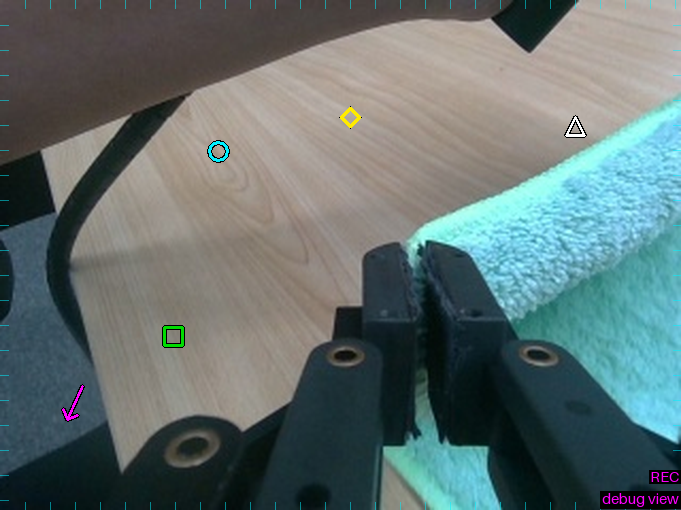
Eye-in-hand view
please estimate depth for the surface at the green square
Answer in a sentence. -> Looking through the camera, the surface at the green square is about 0.21 meters away.
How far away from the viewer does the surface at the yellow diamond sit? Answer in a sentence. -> In this image, the depth of the surface at the yellow diamond is roughly 0.32 meters.
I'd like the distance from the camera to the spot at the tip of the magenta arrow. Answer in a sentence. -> Measured from the camera, the spot at the tip of the magenta arrow is 0.92 meters away.
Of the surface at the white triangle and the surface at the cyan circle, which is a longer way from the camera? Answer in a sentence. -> For the surface at the white triangle versus the surface at the cyan circle, the deeper object is the surface at the cyan circle.
